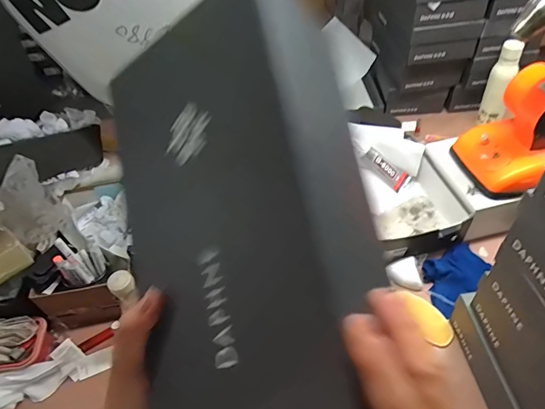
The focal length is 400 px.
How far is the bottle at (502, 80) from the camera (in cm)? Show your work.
Opposite edges: (513, 38), (488, 122)
Actual size ≈ 23.7 cm
Size in pixels = √((513 - 488)² + (122 - 38)²) = 88 px
Depth = focal length · actual size / size in pixels = 400 · 23.7 / 88 = 107.7 cm
